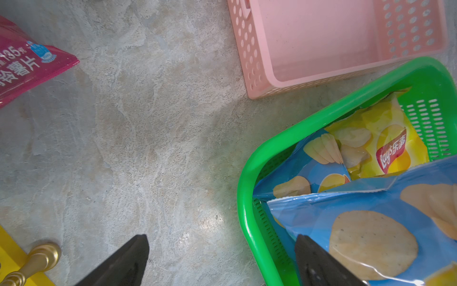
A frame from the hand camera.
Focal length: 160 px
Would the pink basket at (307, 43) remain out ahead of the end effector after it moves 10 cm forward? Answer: Yep.
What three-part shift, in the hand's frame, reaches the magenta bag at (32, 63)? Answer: Getting the fingertips onto the magenta bag requires moving 19 cm to the left, 9 cm up and 11 cm forward.
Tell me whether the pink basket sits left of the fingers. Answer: Nope.
